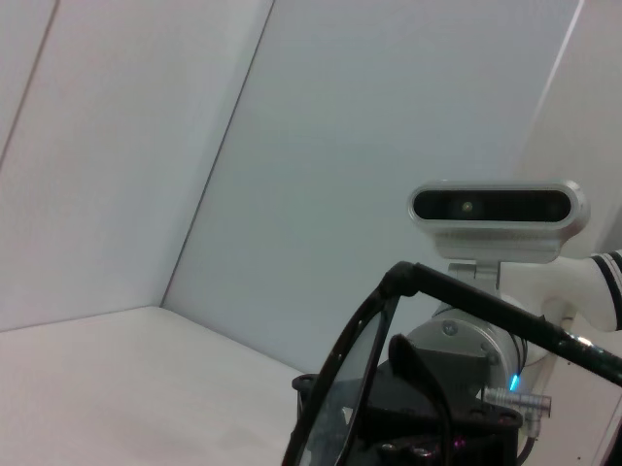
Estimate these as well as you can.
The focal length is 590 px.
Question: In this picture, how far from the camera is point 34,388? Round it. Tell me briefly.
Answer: From the lens, point 34,388 is about 50 cm away.

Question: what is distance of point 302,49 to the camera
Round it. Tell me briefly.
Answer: From where the picture was taken, point 302,49 is about 84 cm away.

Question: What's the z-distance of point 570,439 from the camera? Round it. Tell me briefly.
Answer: From where the picture was taken, point 570,439 is about 173 cm away.

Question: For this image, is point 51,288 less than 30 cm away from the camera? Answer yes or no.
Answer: No.

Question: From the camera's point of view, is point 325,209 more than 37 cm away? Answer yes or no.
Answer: Yes.

